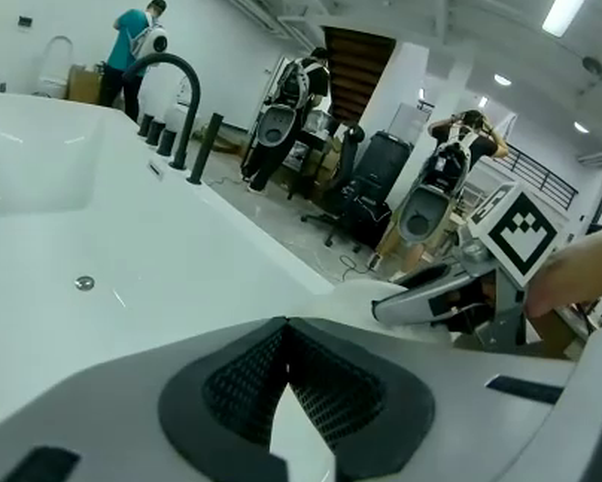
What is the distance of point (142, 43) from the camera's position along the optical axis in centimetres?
132.4

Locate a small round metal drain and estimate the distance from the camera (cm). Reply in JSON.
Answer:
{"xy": [82, 280], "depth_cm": 55.2}

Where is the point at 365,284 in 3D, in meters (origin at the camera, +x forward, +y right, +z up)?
(0.255, 0.074, -0.051)

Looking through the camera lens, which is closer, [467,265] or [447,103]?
[467,265]

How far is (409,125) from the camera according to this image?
11.642 feet

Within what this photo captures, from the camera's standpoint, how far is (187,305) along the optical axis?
20.44 inches

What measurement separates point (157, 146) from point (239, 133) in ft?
12.936

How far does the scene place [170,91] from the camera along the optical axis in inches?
103.24

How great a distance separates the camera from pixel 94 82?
4.565ft

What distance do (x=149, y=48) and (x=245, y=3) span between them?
213.2 centimetres

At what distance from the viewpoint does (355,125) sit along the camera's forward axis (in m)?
1.979

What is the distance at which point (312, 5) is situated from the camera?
2.316 m

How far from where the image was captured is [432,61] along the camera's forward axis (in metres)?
2.744

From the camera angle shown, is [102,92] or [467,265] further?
[102,92]

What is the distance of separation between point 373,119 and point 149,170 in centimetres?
307.9

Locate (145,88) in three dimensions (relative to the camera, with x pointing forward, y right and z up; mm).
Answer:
(2298, -2189, 2109)

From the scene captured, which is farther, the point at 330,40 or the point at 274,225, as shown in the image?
the point at 330,40

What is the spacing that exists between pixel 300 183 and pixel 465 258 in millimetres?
2864
